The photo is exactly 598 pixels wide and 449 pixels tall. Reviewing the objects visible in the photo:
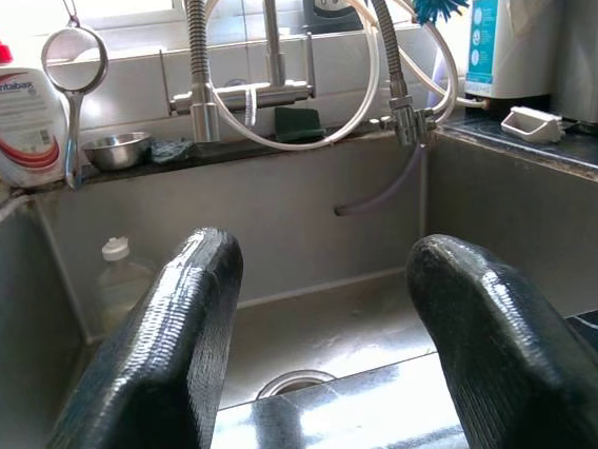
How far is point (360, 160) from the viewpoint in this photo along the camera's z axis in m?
0.596

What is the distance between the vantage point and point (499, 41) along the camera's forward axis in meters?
0.518

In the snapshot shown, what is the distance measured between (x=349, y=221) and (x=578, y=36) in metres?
0.350

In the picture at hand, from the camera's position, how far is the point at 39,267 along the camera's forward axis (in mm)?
485

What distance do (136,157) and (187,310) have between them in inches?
19.98

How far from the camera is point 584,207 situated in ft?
1.213

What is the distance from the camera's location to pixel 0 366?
37.0 cm

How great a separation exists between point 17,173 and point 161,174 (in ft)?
0.530

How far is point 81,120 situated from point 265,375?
1.301 ft

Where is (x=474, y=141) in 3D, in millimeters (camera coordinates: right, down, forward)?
(211, -100, 506)

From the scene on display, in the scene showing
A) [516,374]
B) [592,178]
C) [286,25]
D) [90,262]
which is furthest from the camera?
[286,25]

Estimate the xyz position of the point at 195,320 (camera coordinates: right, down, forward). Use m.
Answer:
(-0.016, 0.015, 0.064)

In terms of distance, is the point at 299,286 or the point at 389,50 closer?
the point at 389,50

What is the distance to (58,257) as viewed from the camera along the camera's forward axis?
0.533 meters

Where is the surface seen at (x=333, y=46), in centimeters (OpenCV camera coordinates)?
(4.7, -24.3, 57.5)

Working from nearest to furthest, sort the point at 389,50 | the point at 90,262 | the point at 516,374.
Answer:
1. the point at 516,374
2. the point at 389,50
3. the point at 90,262

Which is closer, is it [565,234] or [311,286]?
[565,234]

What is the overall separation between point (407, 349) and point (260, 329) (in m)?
0.200

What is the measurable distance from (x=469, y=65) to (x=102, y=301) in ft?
1.908

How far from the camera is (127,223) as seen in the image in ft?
1.800

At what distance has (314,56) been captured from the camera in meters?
0.573

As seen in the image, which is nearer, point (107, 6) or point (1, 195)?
point (1, 195)

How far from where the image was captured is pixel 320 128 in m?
0.588
